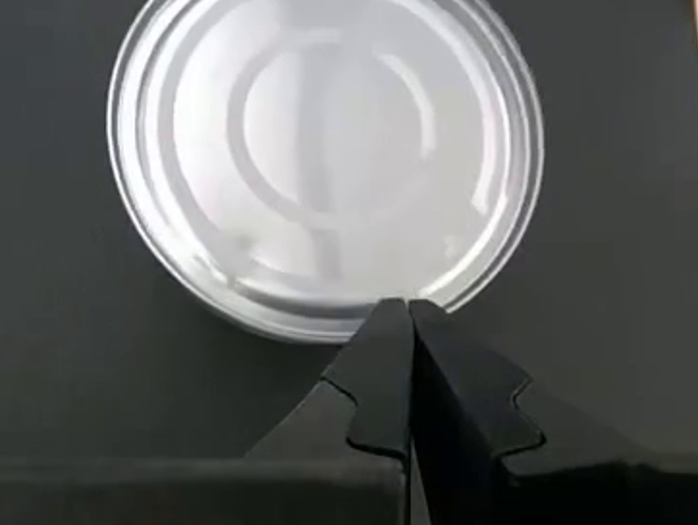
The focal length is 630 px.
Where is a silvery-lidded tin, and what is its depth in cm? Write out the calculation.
Pixel: (324, 110)
Edges: (119, 189), (526, 69)
Span in the image = √((526 − 119)² + (189 − 69)²) = 424 px
Physical span ≈ 8.3 cm
Distance from the camera = focal length × physical span ÷ span in the image = 630 × 8.3 ÷ 424 = 12.3 cm
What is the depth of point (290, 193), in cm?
11.8
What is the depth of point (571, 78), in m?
0.181
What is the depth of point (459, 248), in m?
0.120
